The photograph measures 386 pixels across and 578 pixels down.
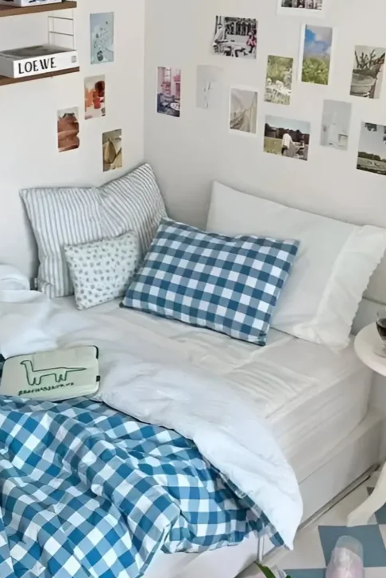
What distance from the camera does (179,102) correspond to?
2.99 m

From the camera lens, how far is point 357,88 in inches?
98.9

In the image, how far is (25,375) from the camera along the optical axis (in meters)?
2.17

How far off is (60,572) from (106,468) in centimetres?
25

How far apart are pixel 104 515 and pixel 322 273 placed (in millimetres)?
1097

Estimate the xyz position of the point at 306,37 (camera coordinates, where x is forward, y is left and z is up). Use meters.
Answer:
(2.58, -0.34, 0.76)

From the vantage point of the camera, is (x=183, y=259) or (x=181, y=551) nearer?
(x=181, y=551)

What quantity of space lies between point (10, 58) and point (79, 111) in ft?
1.60

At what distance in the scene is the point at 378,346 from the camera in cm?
233

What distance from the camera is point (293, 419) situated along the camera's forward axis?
2296mm

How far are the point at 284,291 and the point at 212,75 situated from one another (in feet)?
2.62

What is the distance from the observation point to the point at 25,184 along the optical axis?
109 inches

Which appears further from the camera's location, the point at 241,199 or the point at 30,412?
the point at 241,199

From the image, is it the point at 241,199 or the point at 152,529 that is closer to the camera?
the point at 152,529

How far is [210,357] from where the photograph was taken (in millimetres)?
2444

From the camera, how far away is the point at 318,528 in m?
2.46

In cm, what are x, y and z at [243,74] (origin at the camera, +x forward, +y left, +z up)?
(278, -16, 70)

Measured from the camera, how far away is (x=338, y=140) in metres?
2.60

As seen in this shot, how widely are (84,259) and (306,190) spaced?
0.75 metres

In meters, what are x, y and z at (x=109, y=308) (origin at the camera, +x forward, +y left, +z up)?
(2.72, 0.27, -0.06)

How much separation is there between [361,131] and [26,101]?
3.43ft
